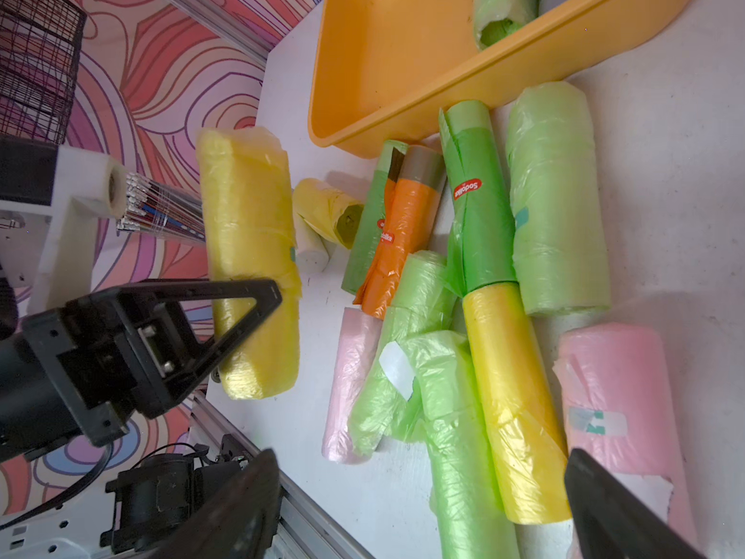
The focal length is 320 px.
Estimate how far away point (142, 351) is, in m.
0.169
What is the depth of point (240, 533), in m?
0.074
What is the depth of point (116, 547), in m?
0.336
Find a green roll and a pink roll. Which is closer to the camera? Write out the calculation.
Green roll: at (559, 243), depth ≈ 19.0 cm
Pink roll: at (361, 328), depth ≈ 30.0 cm
Comparison: 19.0 < 30.0
Closer: green roll
